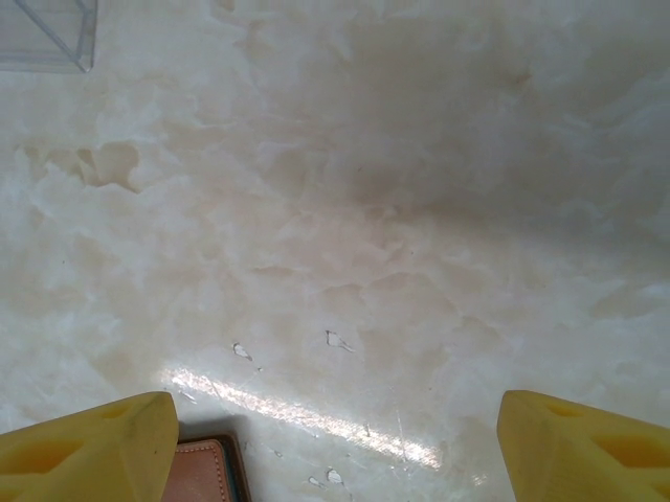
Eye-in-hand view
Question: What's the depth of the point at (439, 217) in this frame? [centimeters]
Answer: 20.0

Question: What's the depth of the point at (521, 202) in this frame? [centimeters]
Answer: 19.3

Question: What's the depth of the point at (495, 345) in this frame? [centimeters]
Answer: 19.8

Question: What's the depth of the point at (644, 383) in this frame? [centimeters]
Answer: 18.6

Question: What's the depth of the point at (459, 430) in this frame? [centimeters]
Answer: 20.2

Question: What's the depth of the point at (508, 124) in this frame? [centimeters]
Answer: 19.3

